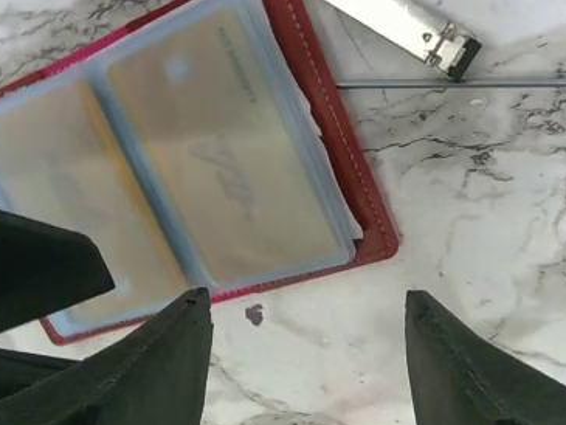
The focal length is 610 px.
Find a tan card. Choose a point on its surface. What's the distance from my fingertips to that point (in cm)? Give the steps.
Where the fingertips would meet: pixel (305, 306), depth: about 14.9 cm
Tan card: pixel (56, 163), depth: about 22.2 cm
Ahead = object depth - fingertip depth = 22.2 - 14.9 = 7.3 cm
Right of the fingertips: about -9.4 cm
Down from the fingertips: about -4.2 cm
Straight-line distance = sqrt(ahead^2 + right^2 + down^2) = sqrt(7.3^2 + (-9.4)^2 + (-4.2)^2) = 12.6 cm
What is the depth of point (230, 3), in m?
0.184
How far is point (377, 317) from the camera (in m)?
0.224
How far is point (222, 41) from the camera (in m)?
0.188
